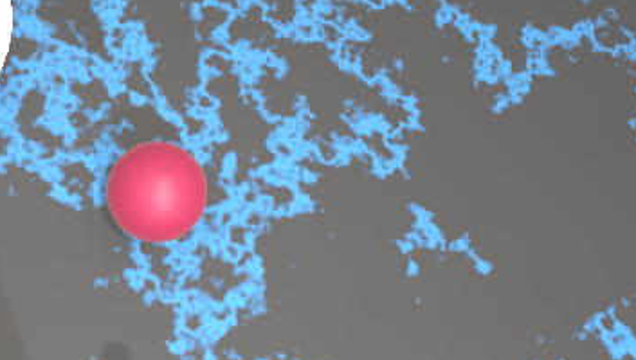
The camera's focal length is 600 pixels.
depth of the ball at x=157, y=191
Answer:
14.0 inches
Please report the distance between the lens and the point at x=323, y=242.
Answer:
18.4 inches
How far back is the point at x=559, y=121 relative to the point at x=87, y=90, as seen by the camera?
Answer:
7.0 inches
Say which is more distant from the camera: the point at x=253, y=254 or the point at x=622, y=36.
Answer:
the point at x=622, y=36
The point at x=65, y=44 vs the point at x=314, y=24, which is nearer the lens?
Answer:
the point at x=65, y=44
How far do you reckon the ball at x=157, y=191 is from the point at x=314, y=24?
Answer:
9.1 inches
